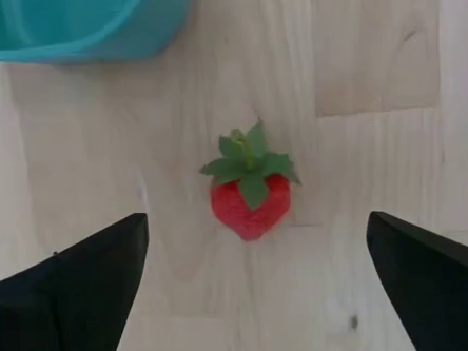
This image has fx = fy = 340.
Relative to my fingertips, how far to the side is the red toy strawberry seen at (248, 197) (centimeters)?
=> 0.2 cm to the left
